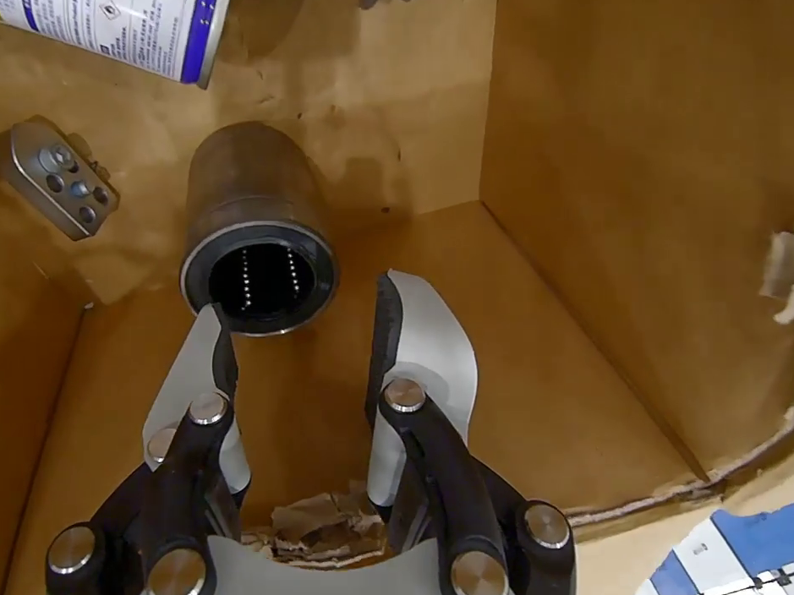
Tip to tip, the linear bearing at (255, 225) measures about 8.2 centimeters.
The linear bearing at (255, 225) has a width of 4.7 centimeters.
